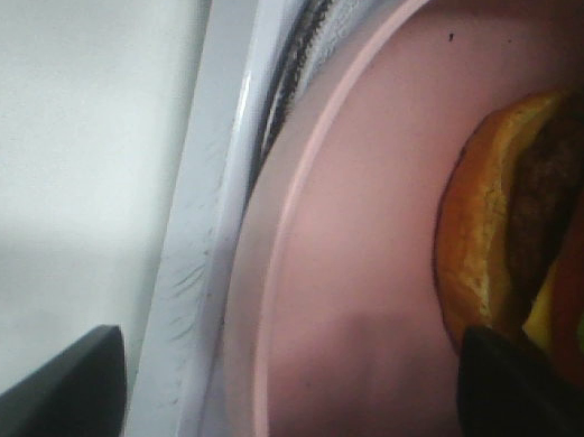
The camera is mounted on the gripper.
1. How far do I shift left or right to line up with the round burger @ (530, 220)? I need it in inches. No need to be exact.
3 right
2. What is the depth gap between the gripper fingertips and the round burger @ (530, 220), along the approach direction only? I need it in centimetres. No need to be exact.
5
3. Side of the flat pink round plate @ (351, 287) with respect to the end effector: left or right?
right
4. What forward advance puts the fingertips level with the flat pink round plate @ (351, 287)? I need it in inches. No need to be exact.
2
